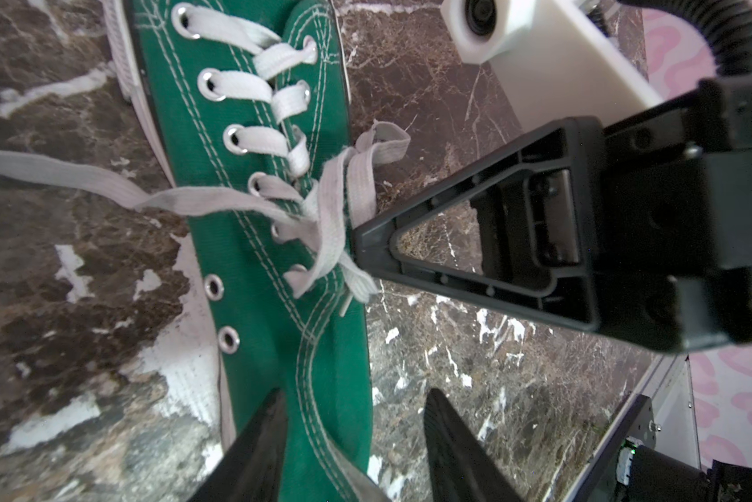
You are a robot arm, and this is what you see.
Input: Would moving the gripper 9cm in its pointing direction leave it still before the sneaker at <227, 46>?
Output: nope
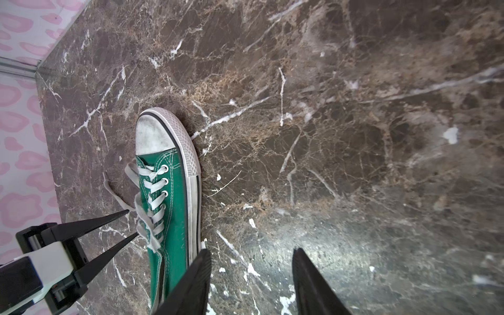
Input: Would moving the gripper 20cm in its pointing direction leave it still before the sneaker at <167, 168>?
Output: nope
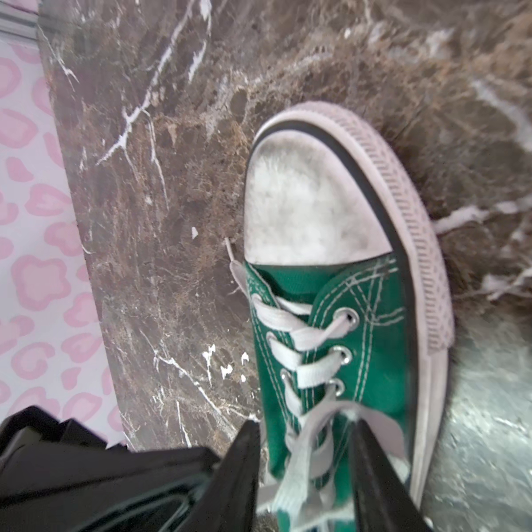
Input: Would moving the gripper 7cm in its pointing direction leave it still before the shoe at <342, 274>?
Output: nope
